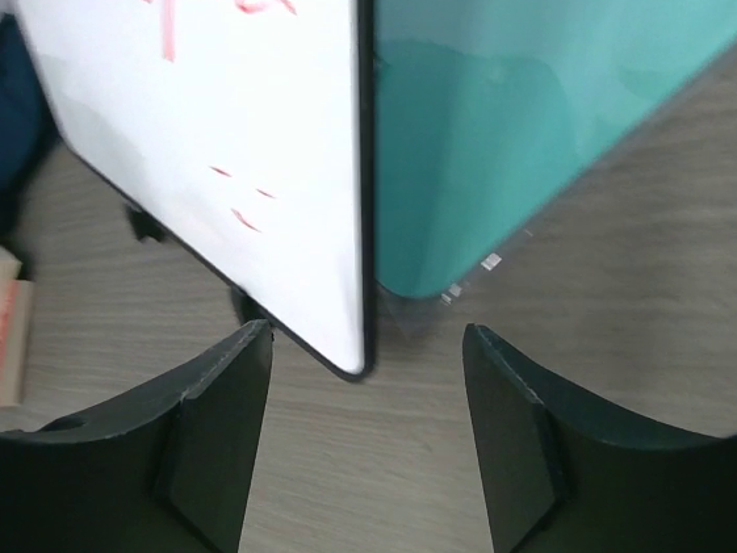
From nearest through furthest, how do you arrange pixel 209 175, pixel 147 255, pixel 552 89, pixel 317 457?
pixel 552 89 < pixel 209 175 < pixel 317 457 < pixel 147 255

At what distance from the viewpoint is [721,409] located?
183 millimetres

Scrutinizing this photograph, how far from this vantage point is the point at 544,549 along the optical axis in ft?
0.27

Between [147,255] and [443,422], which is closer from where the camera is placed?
[443,422]

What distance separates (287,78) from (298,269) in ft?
0.28

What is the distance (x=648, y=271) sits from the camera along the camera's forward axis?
20.4 centimetres

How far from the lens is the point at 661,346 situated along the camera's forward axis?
19.7 centimetres

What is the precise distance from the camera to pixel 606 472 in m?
0.06

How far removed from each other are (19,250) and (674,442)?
666 millimetres

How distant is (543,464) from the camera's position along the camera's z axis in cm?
8.2

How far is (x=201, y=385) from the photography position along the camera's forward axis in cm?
9.6

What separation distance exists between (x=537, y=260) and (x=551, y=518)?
0.17 metres

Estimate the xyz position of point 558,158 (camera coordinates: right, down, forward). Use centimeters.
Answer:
(8.6, -5.4, 23.1)

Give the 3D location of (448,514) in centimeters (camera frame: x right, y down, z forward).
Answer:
(3.7, 11.1, 23.9)

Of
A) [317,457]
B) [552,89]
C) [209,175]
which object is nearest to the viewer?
[552,89]

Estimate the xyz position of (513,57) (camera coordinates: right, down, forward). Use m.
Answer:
(0.072, -0.109, 0.252)

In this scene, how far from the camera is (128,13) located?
0.25m

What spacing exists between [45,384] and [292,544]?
337 millimetres

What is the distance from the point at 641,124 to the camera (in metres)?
0.21

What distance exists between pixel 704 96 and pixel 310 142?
15.7cm

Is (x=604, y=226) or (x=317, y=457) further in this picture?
(x=317, y=457)

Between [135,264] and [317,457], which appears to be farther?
[135,264]

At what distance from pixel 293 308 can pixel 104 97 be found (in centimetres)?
20.4
